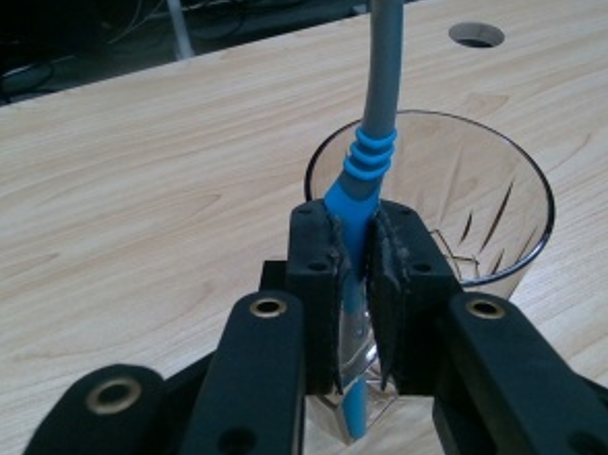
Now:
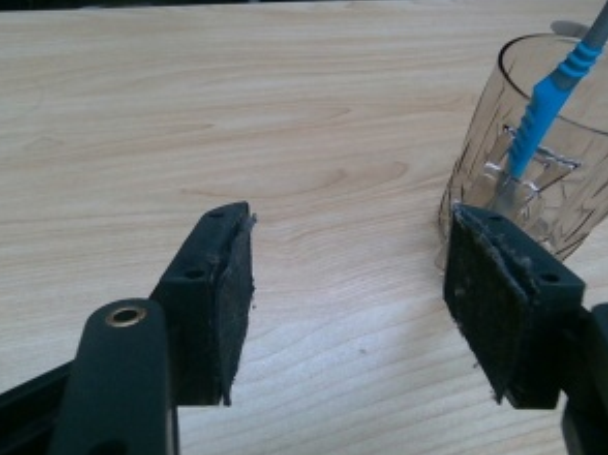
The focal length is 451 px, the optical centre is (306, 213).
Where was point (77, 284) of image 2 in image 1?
out of view
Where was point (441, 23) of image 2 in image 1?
[327, 56]
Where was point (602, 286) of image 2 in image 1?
hidden
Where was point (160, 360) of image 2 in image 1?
on the gripper
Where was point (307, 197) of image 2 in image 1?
[165, 332]
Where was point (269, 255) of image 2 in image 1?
hidden
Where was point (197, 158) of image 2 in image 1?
[37, 305]
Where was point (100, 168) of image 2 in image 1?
out of view
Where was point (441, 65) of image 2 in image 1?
[327, 110]
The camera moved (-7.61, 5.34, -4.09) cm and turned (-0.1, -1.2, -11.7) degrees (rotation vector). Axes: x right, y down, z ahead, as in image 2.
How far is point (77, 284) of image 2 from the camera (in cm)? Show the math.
Match in image 1: out of view, so can't triangulate
Depth by eye: about 21.4 cm
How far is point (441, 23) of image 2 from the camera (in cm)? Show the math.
Match in image 1: (327, 56)
Lens distortion: small
With the camera's turn undone = (327, 56) rotated by (0.1, 1.2, 11.7) degrees = (368, 63)
Disparity in x = 368 - 441 = -73 px
Pixels from centre = 368 - 306 = 62 px
Depth = (focal length * move right - pixels from centre * move ahead) / disparity = (451 * (-7.61) - 62 * (-4.09)) / (-73) = (-3432.11 - (-253.58)) / (-73) = -3178.53 / (-73) = 43.5 cm
